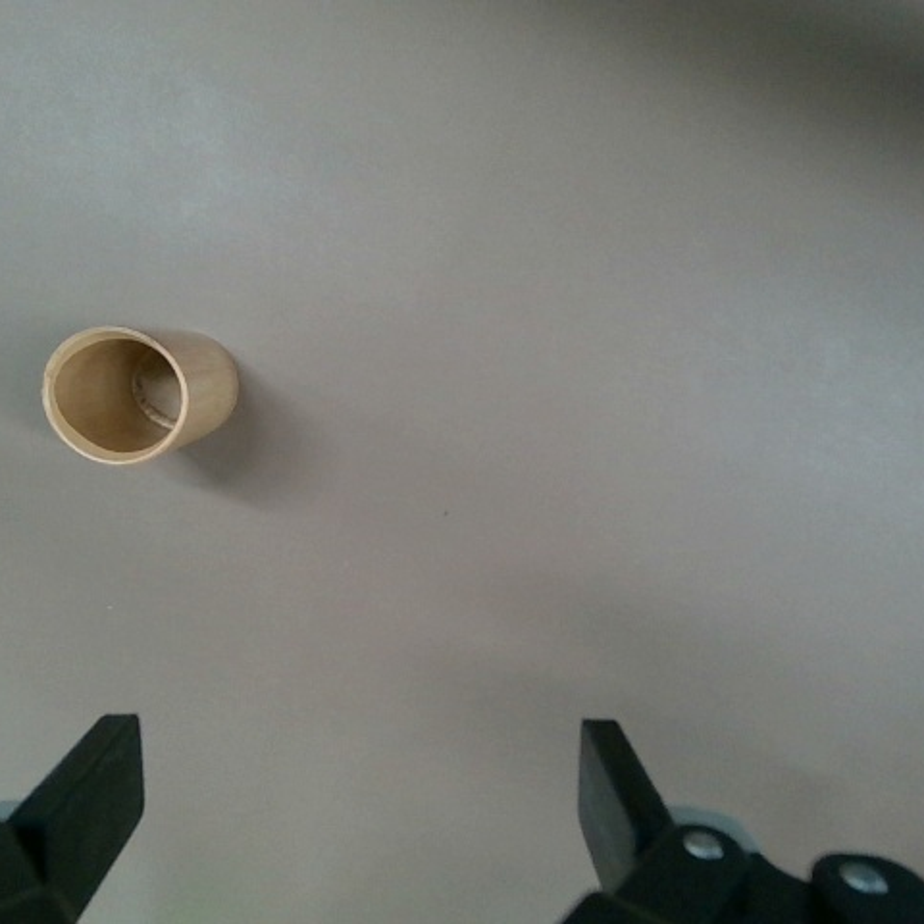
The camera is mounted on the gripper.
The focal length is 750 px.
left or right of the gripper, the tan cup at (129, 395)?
left

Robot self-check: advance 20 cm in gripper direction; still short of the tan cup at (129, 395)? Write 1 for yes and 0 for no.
1

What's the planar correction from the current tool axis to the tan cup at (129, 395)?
19.9 cm to the left, 6.6 cm up

